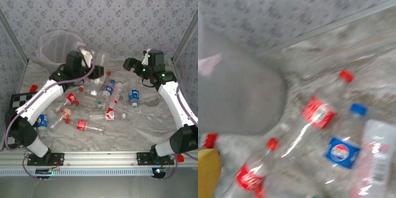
(1) my fingertips and the grey bin at (229,90): how far apart? I need it in meters.
Solution: Approx. 0.330 meters
